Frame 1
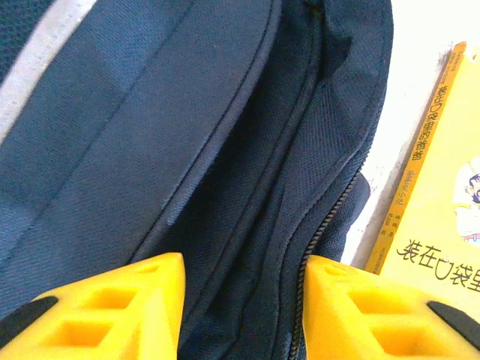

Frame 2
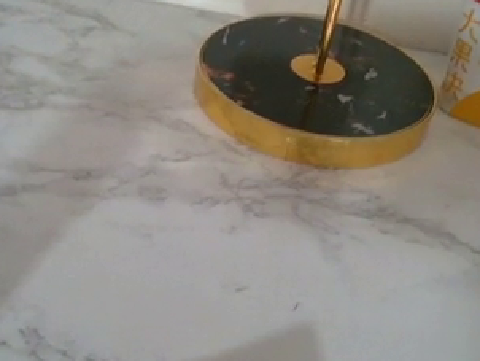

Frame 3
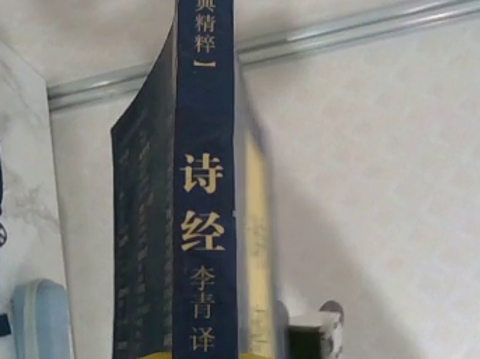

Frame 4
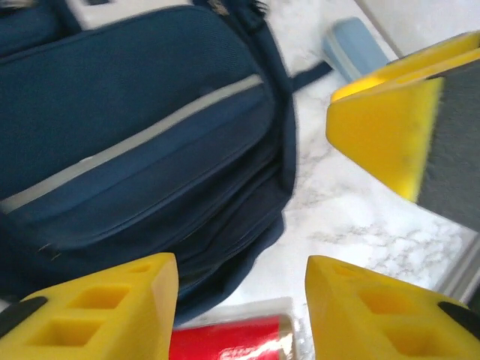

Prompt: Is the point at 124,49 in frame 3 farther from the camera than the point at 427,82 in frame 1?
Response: Yes.

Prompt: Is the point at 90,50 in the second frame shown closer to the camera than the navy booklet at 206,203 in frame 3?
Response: No.

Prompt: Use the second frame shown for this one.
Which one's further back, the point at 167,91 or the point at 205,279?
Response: The point at 167,91.

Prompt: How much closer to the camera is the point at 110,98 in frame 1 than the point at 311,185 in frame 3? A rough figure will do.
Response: 691 mm.

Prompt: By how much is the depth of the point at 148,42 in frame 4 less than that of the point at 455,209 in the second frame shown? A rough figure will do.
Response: 74 mm.

